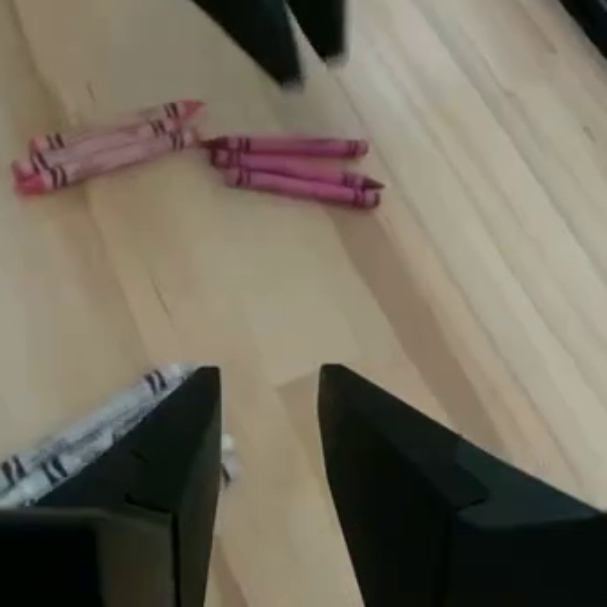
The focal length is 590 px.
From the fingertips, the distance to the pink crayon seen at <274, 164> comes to 204 millimetres.
